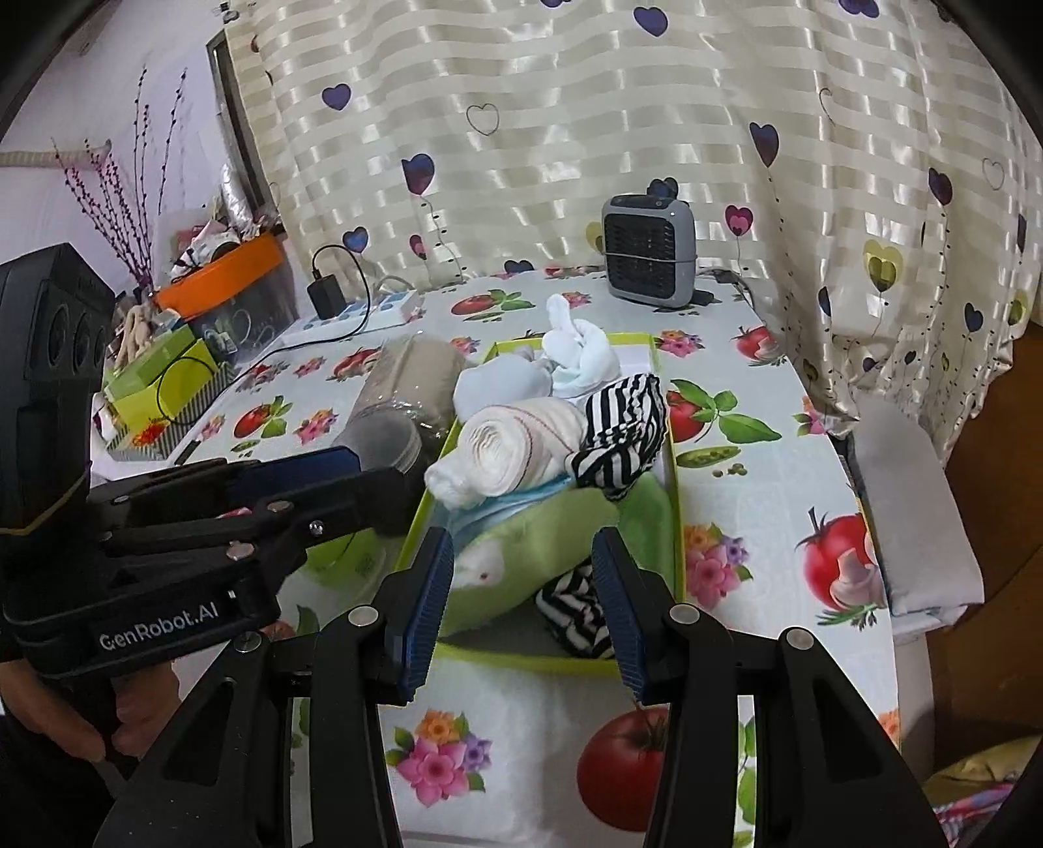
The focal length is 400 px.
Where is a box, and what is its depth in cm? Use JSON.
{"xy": [512, 625], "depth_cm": 20.3}
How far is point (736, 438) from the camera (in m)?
0.272
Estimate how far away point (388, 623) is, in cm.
7.6
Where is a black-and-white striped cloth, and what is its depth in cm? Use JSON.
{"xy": [624, 434], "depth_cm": 21.3}
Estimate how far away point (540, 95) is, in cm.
40.5
